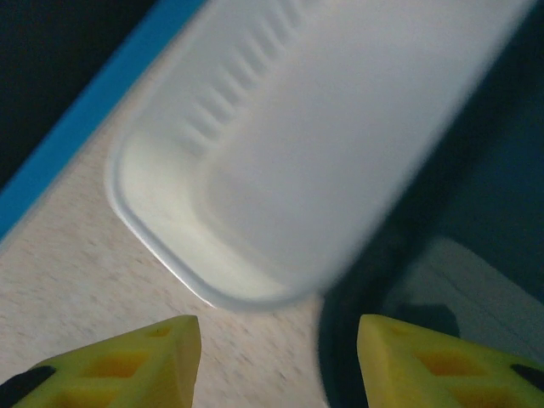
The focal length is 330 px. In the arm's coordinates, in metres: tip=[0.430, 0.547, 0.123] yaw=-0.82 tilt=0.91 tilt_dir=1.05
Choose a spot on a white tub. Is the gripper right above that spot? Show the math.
White tub: pixel (323, 153)
Where the gripper would land: (310, 334)
Error right in the picture ≈ -0.003 m
Error up in the picture ≈ 0.114 m
Picture right, in the arm's axes = (cos(yaw), sin(yaw)) = (cos(-0.82), sin(-0.82)) = (0.682, -0.731)
Picture up, in the arm's axes = (-sin(yaw), cos(yaw)) = (0.731, 0.682)
Move = error right × picture right + error up × picture up = -0.003 × (0.682, -0.731) + 0.114 × (0.731, 0.682) = (0.081, 0.080) m
Target = tip + move = (0.430, 0.547) + (0.081, 0.080) = (0.511, 0.627) m
Length of the move = √(0.081² + 0.080²) = 0.114 m
Lined up (within 0.02 m)? 0.114 ≥ 0.02, so no
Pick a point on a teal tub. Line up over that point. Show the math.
Teal tub: pixel (459, 255)
Where the gripper would land: (310, 334)
Error right in the picture ≈ 0.062 m
Error up in the picture ≈ 0.039 m
Picture right, in the arm's axes = (cos(yaw), sin(yaw)) = (cos(-0.82), sin(-0.82)) = (0.682, -0.731)
Picture up, in the arm's axes = (-sin(yaw), cos(yaw)) = (0.731, 0.682)
Move = error right × picture right + error up × picture up = 0.062 × (0.682, -0.731) + 0.039 × (0.731, 0.682) = (0.071, -0.019) m
Target = tip + move = (0.430, 0.547) + (0.071, -0.019) = (0.501, 0.528) m
Length of the move = √(0.071² + (-0.019)²) = 0.073 m
Already lined up (within 0.02 m)? 0.073 ≥ 0.02, so no
